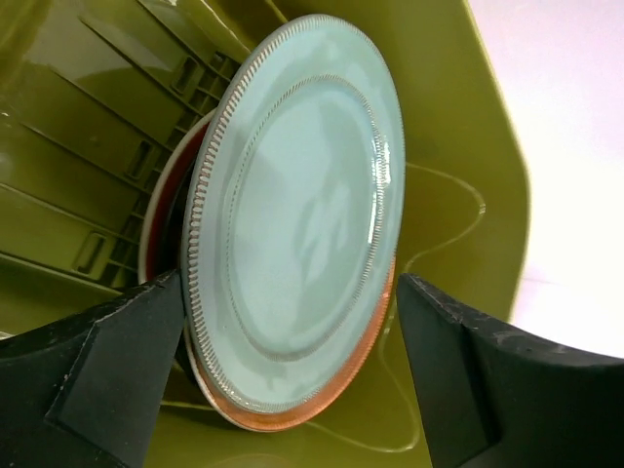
Question: Range to the blue plate at (303, 195)? Measure in centimeters.
Answer: 21.4

Question: For this image, is the spot at (85, 286) less than 10 cm away from the camera? (Y/N)
Answer: N

Question: Work out which of the spot at (273, 113) and the spot at (210, 65) is closer to the camera.
Answer: spot at (273, 113)

Question: What's the range from the camera to the spot at (272, 113)? Measure in centimeters.
Answer: 17.9

Question: How far from the blue plate at (303, 195) is the spot at (272, 113)? Measure in centimeters.
Answer: 5.1

